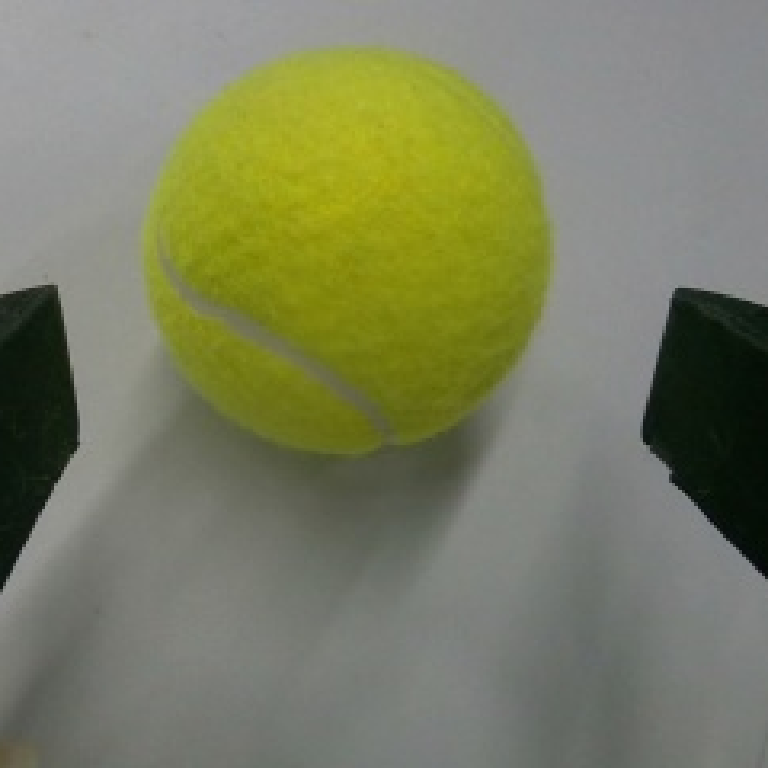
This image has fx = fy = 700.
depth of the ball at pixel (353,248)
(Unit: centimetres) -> about 9.0 centimetres
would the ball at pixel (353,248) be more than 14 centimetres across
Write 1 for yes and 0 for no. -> 0
